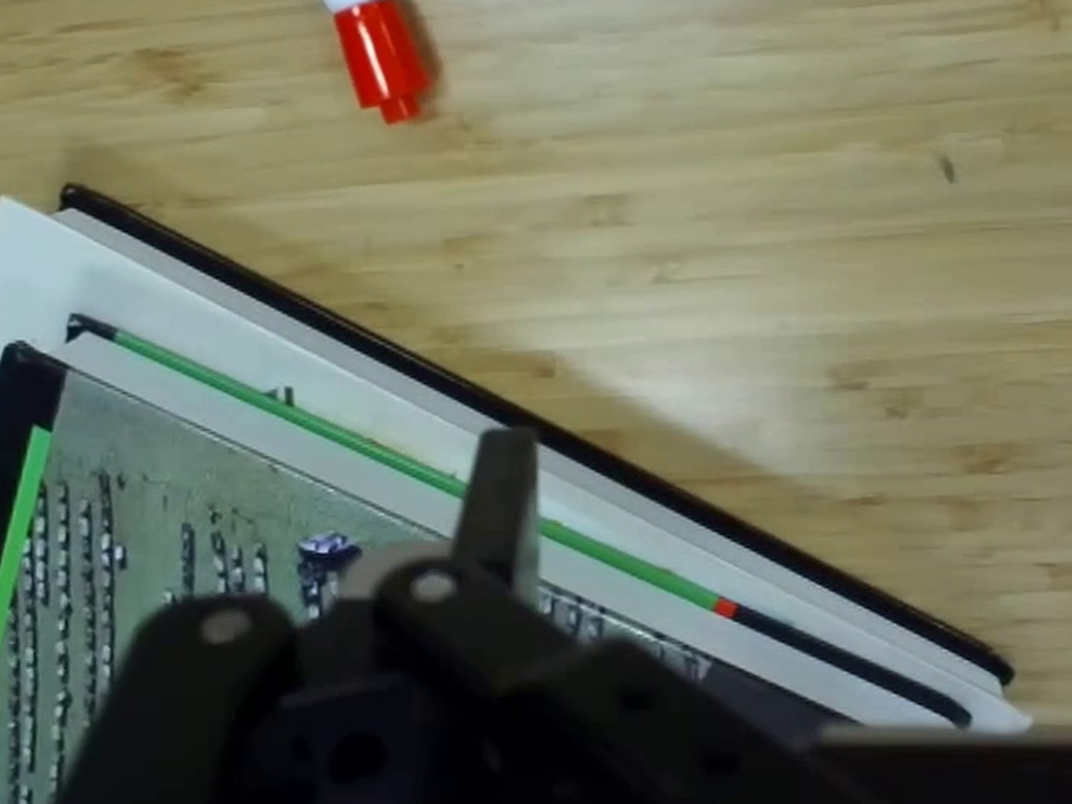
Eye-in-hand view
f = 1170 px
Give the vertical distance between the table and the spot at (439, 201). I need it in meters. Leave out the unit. 0.000
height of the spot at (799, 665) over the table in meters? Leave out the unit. 0.035
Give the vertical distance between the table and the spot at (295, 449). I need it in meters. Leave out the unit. 0.045
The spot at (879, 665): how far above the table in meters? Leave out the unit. 0.023
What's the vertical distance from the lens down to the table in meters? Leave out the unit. 0.292
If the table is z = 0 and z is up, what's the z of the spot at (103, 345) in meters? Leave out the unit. 0.041
